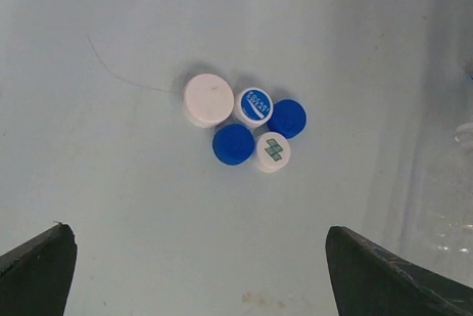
1. If the image were flipped horizontally, which would be further left, the bottle near (457,228) or the blue cap near (285,125)?
the bottle
2. If this photo were mirrored horizontally, on which side of the gripper would the blue cap near (285,125) appear, right or left?
left
3. Which direction, right or left, do you sweep the bottle near (457,228) to get it farther from the gripper, as the camera sees it?
right
